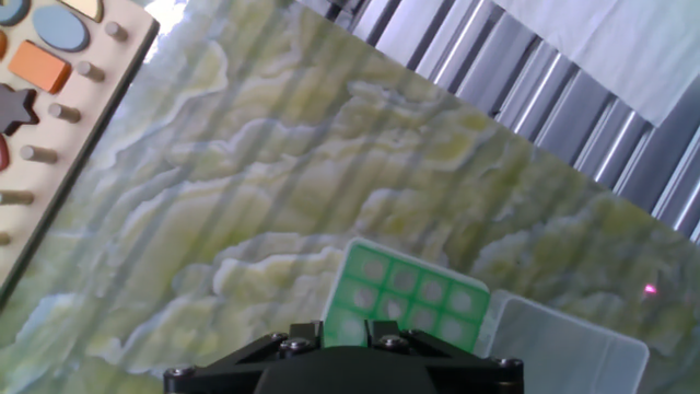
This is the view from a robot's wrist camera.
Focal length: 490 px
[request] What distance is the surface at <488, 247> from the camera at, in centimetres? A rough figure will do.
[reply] 41
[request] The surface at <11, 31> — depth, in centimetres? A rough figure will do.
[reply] 39
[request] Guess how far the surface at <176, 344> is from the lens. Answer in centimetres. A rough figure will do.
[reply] 40
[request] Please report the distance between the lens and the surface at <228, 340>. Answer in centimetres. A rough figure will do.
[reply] 41
